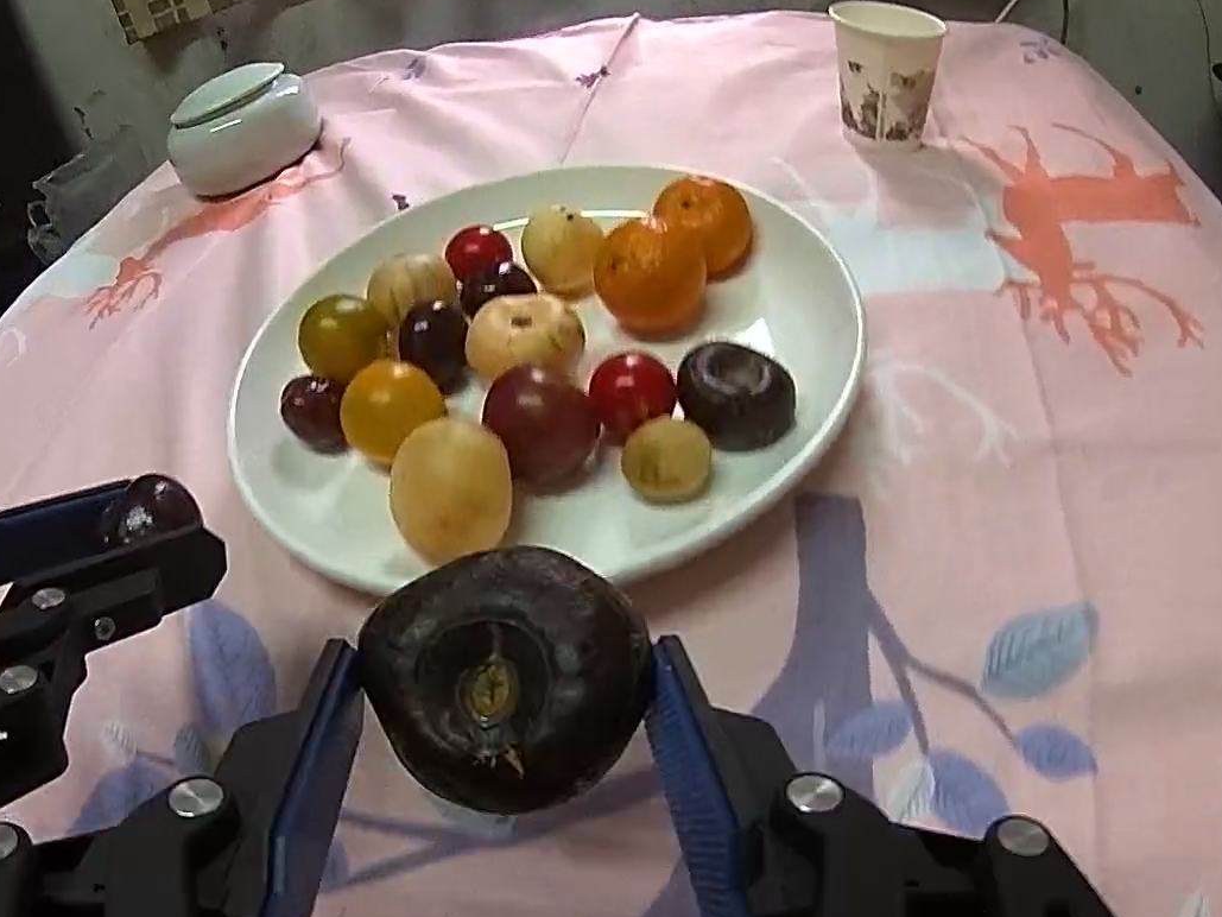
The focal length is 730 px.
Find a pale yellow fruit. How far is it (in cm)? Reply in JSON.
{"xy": [450, 489], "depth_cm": 22.0}
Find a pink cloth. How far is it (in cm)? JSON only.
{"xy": [1113, 529], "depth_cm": 18.3}
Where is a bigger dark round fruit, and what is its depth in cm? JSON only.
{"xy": [507, 680], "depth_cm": 11.0}
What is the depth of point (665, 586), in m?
0.227
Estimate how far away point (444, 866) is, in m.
0.183
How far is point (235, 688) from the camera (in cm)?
23.6
